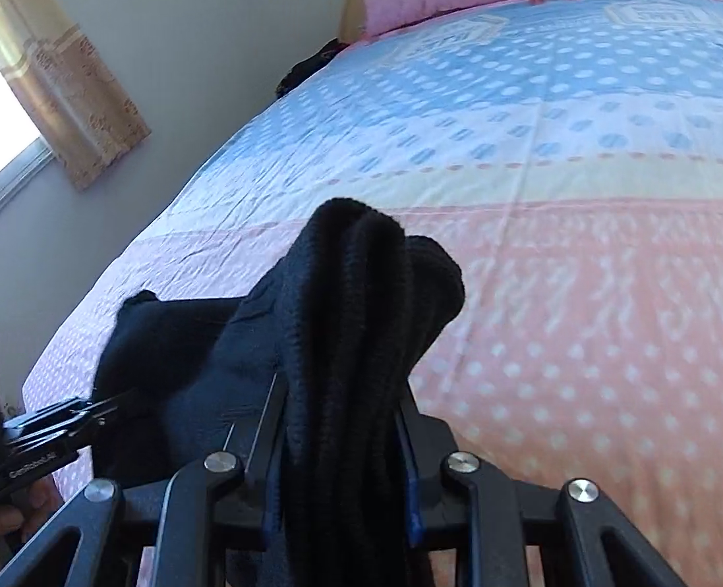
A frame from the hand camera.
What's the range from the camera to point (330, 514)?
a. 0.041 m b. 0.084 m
b.
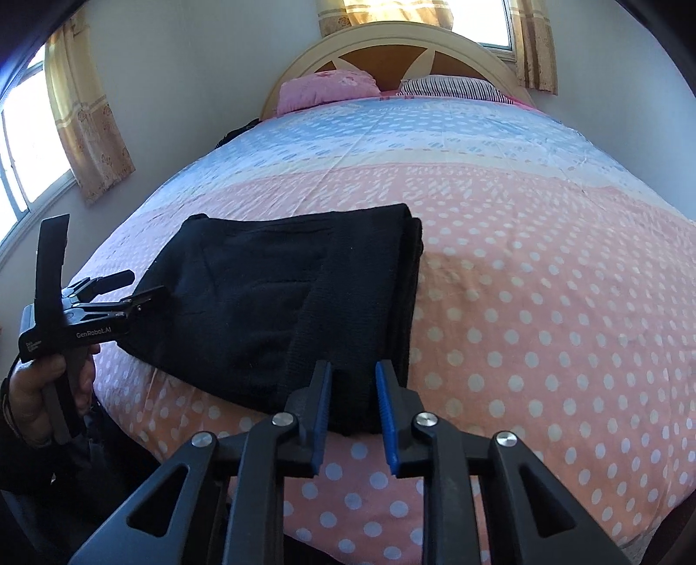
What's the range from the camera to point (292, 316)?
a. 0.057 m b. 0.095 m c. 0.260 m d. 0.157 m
d.
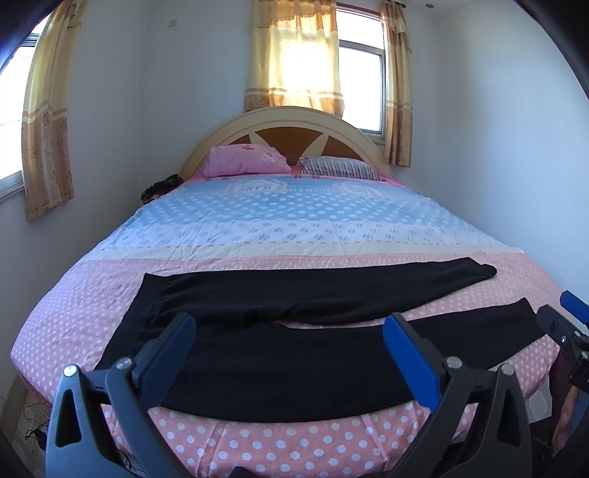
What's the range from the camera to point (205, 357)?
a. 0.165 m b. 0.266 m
b.
